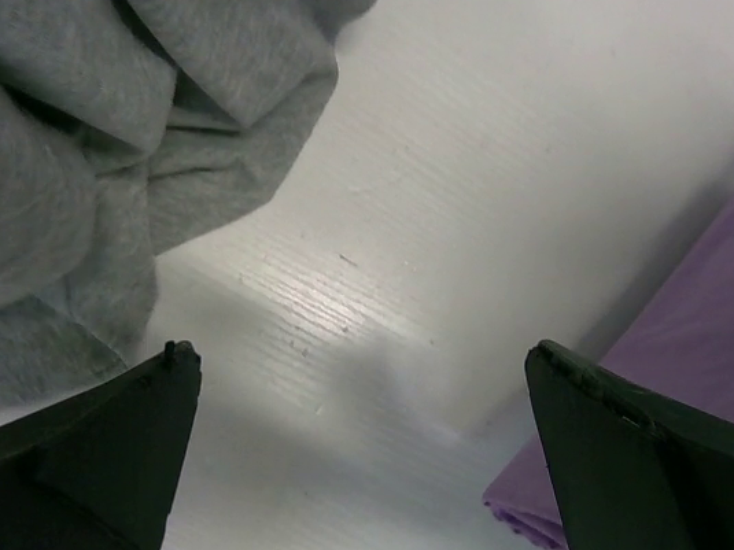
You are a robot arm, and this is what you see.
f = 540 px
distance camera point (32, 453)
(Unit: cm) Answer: It's roughly 7.5 centimeters from the lens.
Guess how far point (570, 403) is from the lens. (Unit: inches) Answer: Point (570, 403) sits about 4.6 inches away.
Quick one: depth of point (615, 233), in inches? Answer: Looks like 10.4 inches.
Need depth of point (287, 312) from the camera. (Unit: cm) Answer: Estimated at 22.5 centimeters.
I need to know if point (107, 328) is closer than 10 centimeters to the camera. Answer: Nope.
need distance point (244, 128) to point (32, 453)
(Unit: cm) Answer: My estimate is 15.9 centimeters.
